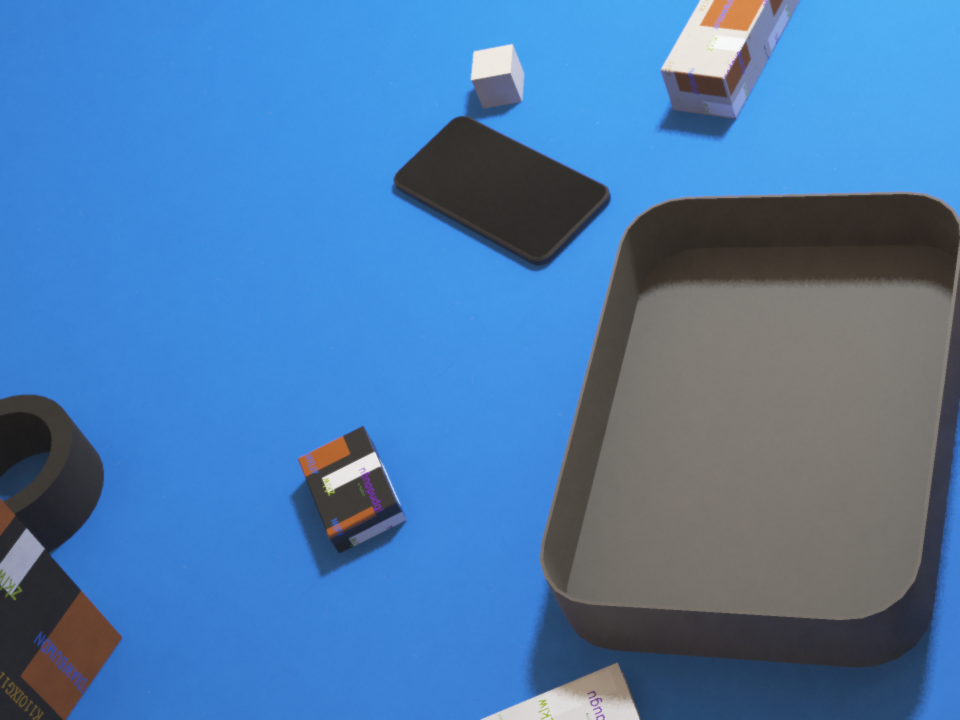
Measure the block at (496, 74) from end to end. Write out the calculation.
True size ≈ 4.2 cm
Edge pixels: (492, 48), (502, 104)
Apparent size = √((502 − 492)² + (104 − 48)²) = 57 px
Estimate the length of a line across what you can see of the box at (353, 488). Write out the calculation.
True size ≈ 4.8 cm
Edge pixels: (316, 504), (386, 474)
Apparent size = √((386 − 316)² + (504 − 474)²) = 76 px
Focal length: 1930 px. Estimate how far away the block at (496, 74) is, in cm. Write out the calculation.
Distance = focal length × true size ÷ apparent size = 1930 × 4.2 ÷ 57 = 142.2 cm
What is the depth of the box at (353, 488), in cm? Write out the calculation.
Distance = focal length × true size ÷ apparent size = 1930 × 4.8 ÷ 76 = 121.9 cm
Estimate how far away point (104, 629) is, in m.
1.22
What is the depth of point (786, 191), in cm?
129.5
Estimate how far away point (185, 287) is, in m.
1.42
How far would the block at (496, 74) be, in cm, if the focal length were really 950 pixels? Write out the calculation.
Distance = focal length × true size ÷ apparent size = 950 × 4.2 ÷ 57 = 70.0 cm
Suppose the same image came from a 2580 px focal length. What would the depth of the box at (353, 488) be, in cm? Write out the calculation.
Distance = focal length × true size ÷ apparent size = 2580 × 4.8 ÷ 76 = 162.9 cm
